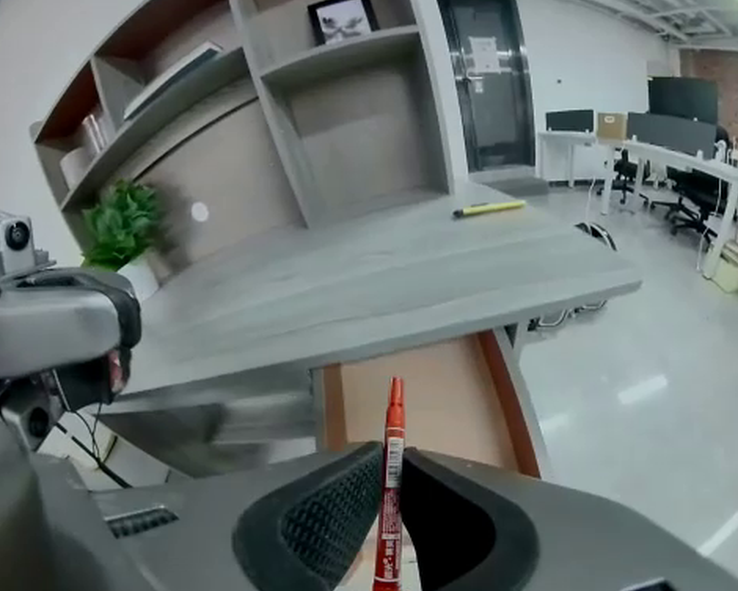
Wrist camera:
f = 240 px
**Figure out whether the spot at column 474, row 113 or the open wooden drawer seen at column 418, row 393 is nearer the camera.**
It looks like the open wooden drawer seen at column 418, row 393 is nearer.

